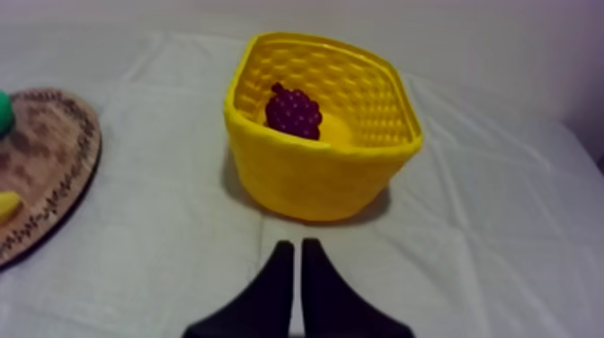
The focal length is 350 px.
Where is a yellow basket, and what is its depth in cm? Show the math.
Location: (311, 179)
Endpoints: (226, 96), (404, 162)
Size in the image = √((404 - 226)² + (162 - 96)²) = 190 px
Physical size ≈ 16.1 cm
Depth = focal length · physical size / size in the image = 350 · 16.1 / 190 = 29.7 cm
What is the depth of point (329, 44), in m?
0.42
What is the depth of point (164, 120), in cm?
40.8
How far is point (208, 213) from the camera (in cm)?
32.5
